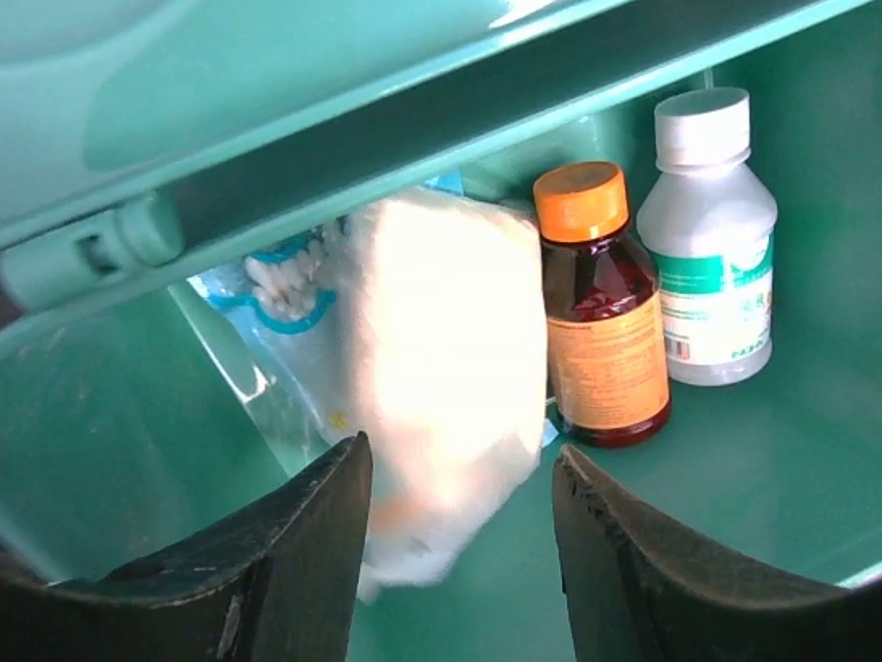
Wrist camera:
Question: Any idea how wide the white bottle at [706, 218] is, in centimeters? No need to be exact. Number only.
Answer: 4

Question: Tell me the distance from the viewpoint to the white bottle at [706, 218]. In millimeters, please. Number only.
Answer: 206

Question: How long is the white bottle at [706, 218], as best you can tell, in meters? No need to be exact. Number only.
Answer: 0.10

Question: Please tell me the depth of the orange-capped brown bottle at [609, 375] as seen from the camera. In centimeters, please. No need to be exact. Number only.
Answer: 22

